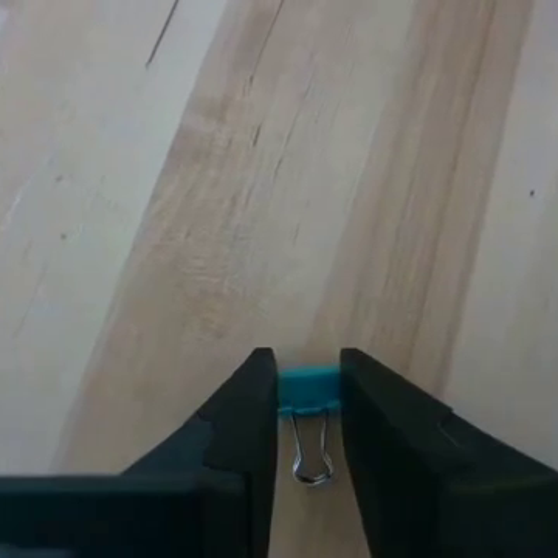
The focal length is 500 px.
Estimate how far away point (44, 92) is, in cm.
11.1
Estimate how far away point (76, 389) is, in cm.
10.5
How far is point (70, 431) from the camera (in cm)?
10.4
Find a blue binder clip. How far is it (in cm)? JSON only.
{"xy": [310, 382], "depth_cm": 10.4}
